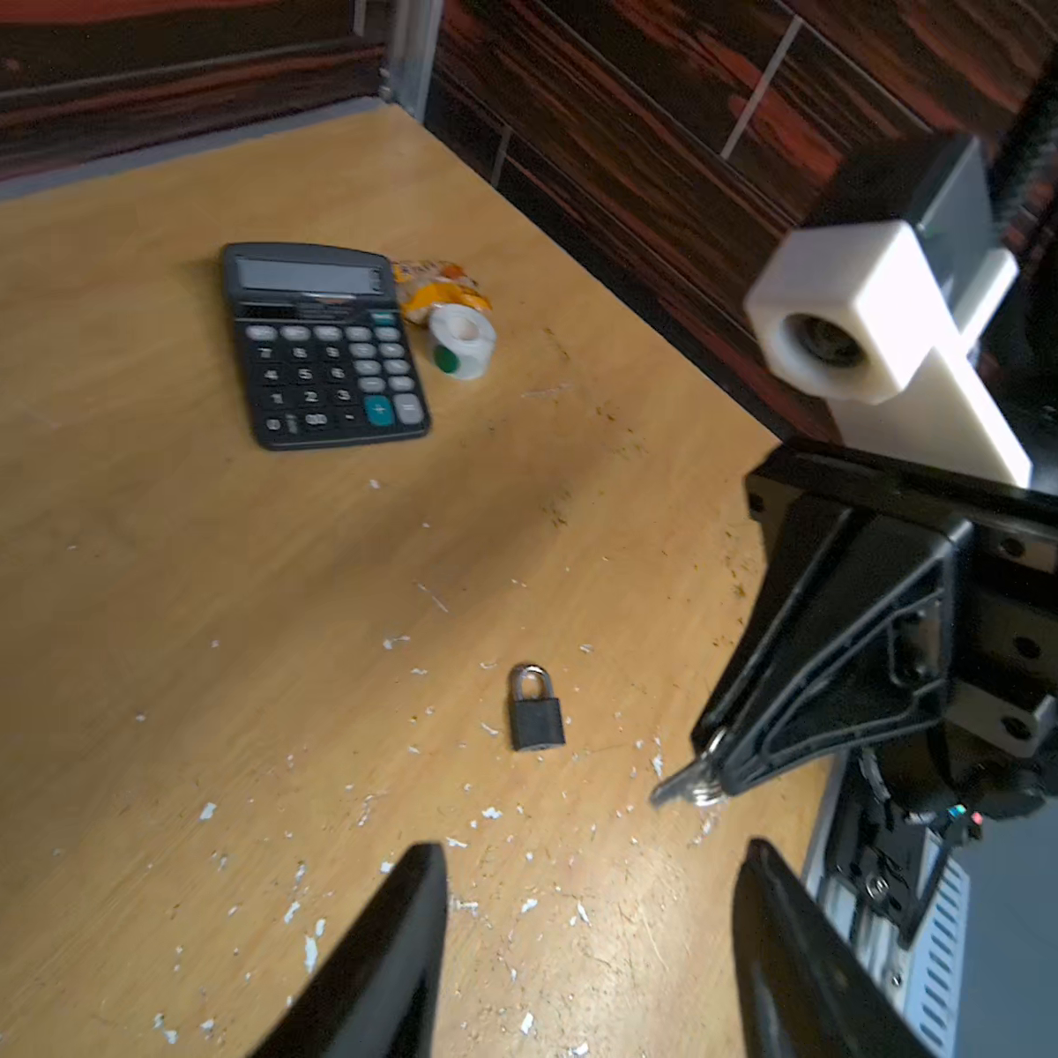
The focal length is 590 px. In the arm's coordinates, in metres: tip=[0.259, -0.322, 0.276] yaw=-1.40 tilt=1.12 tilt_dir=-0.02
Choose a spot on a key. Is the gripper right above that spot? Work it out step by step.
Key: pixel (680, 786)
Going straight down, the gripper lands at: (379, 958)
Gap right in the picture: about 0.048 m
Gap up in the picture: about 0.028 m
Picture right, in the arm's axes = (cos(yaw), sin(yaw)) = (cos(-1.40), sin(-1.40)) = (0.170, -0.985)
Picture up, in the arm's axes = (-sin(yaw), cos(yaw)) = (0.985, 0.170)
Move = gap right * picture right + gap up * picture up = 0.048 * (0.170, -0.985) + 0.028 * (0.985, 0.170) = (0.036, -0.043) m
New position = tip + move = (0.259, -0.322) + (0.036, -0.043) = (0.295, -0.365) m
Length of the move = sqrt(0.036^2 + (-0.043)^2) = 0.056 m
Lined up (within 0.02 m)? 0.056 >= 0.02, so no
